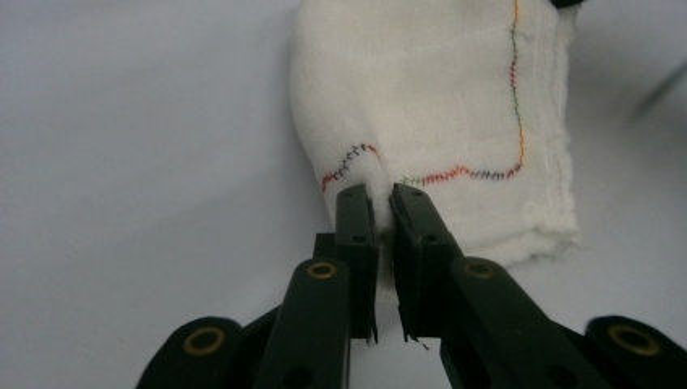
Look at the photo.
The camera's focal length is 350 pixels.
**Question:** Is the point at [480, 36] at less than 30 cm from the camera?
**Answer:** Yes.

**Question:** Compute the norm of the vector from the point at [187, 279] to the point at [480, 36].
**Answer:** 16.5 cm.

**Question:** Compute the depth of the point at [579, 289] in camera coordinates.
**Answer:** 17.1 cm.

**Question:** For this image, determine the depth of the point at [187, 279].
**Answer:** 12.4 cm.

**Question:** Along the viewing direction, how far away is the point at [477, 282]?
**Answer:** 6.7 cm.

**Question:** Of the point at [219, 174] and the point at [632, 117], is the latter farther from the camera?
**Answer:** Yes.

